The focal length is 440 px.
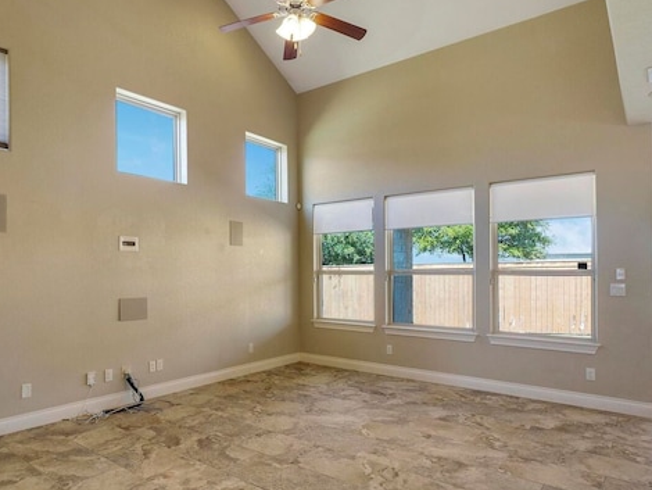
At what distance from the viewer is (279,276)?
6.58 m

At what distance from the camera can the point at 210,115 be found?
18.5 feet

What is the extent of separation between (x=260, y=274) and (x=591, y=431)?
4.18 meters

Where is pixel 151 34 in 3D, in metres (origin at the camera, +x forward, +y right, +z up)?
(4.99, -1.97, 2.37)

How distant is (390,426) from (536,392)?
1.97 meters

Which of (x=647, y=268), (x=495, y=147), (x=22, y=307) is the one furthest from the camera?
(x=495, y=147)

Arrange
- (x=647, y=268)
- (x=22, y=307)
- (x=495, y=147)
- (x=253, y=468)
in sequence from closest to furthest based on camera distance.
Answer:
(x=253, y=468), (x=22, y=307), (x=647, y=268), (x=495, y=147)

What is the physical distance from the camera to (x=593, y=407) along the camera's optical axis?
4.62 m

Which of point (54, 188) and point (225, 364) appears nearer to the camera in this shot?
point (54, 188)

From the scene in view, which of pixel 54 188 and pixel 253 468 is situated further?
pixel 54 188

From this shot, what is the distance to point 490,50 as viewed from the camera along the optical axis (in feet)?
17.8

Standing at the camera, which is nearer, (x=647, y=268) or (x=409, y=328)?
(x=647, y=268)

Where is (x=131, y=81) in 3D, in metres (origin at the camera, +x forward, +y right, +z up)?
(4.74, -2.12, 1.76)

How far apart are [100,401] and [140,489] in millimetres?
1863

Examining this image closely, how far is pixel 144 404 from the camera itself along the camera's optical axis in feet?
14.6

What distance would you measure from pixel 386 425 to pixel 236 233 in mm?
3151

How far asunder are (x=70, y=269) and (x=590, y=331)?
5341mm

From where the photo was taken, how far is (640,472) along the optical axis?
316 cm

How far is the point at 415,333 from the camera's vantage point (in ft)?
19.0

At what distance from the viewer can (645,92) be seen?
152 inches

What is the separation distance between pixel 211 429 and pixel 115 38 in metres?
4.08

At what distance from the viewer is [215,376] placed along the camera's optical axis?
5.43 m

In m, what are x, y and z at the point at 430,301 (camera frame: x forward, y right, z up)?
(5.79, 1.34, -0.75)
